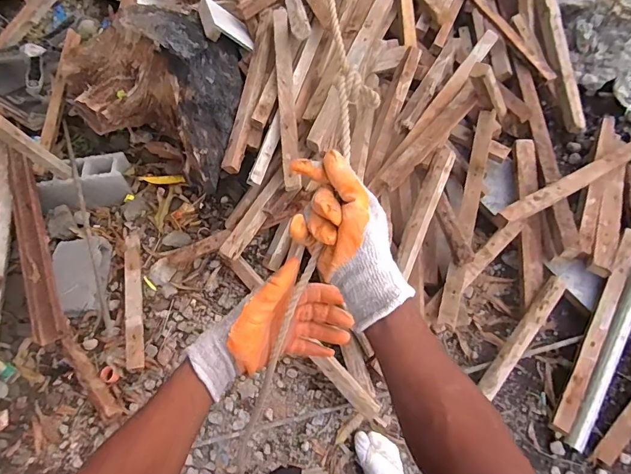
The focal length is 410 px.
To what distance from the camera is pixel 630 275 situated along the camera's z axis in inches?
50.60

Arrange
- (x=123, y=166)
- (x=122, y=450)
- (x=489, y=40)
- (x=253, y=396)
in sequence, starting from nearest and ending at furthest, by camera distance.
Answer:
(x=122, y=450), (x=253, y=396), (x=489, y=40), (x=123, y=166)

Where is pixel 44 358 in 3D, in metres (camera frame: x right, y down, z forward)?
(-0.953, 0.423, 1.409)

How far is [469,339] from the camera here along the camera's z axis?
137.0 cm

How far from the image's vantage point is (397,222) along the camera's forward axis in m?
1.393

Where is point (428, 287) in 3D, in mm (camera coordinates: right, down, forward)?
(357, 157, 1368)

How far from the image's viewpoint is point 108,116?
1403mm

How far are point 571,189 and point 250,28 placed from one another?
4.253 feet

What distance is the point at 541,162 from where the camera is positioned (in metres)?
1.422

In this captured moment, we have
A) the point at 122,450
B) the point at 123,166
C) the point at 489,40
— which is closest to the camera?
the point at 122,450

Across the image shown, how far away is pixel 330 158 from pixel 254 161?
978 millimetres

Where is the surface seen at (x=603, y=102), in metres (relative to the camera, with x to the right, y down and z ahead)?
(1.097, -0.522, 1.645)

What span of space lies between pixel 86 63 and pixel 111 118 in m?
0.233

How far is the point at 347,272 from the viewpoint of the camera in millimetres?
415

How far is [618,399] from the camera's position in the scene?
4.043ft

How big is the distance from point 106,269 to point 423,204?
1181 mm

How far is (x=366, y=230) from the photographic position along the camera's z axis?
40.2 centimetres

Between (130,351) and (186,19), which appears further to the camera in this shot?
(186,19)

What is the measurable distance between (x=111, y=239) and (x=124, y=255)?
13.3 centimetres

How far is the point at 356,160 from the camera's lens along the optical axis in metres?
1.373

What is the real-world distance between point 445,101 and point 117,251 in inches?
52.16

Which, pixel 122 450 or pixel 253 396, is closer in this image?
pixel 122 450

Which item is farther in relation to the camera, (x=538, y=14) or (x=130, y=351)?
(x=538, y=14)
